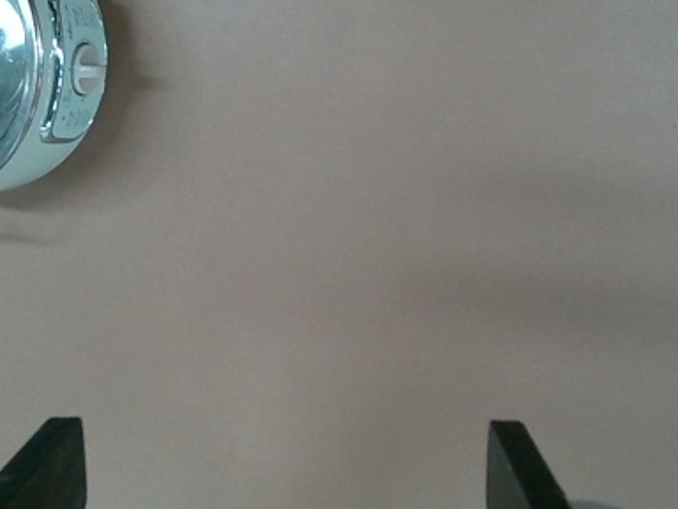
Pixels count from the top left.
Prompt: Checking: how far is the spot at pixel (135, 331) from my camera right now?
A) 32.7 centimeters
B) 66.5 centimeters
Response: B

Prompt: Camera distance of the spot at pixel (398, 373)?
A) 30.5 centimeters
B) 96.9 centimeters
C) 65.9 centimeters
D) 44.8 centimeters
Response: C

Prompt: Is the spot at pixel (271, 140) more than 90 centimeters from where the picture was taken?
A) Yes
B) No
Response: B

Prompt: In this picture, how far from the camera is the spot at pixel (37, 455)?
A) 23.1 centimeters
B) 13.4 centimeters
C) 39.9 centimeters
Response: B

